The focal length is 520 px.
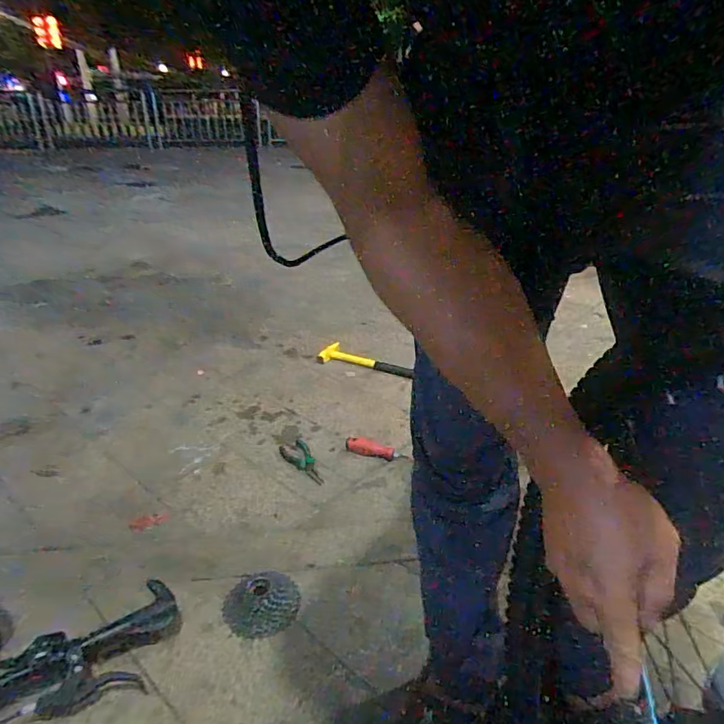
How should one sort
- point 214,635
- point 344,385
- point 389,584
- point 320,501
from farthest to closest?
point 344,385
point 320,501
point 389,584
point 214,635

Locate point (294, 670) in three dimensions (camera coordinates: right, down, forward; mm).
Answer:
(-94, 430, 726)

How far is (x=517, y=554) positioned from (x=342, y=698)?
12.31 inches

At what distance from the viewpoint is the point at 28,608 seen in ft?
2.749

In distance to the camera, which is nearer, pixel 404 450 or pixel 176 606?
pixel 176 606

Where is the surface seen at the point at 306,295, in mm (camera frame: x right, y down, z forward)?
(-216, -259, 2008)

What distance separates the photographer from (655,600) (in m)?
0.323

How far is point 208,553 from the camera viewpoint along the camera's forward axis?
0.892 m

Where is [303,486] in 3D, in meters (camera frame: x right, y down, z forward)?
(-0.120, 0.257, 1.070)

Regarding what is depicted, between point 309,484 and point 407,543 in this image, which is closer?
point 407,543

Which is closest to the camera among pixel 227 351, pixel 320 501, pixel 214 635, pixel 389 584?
pixel 214 635

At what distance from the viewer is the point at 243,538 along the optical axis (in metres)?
0.928

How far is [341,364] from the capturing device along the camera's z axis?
4.944ft

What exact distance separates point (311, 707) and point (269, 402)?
2.590ft

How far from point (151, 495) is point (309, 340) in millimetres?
879

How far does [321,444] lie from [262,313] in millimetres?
835

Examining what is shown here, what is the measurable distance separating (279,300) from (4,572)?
4.362ft

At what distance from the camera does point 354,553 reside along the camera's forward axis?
915 millimetres

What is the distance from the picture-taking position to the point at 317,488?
3.485ft

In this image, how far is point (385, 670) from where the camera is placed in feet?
2.355

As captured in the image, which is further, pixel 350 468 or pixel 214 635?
pixel 350 468

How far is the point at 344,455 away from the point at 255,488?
208mm

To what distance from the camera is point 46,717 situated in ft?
2.123
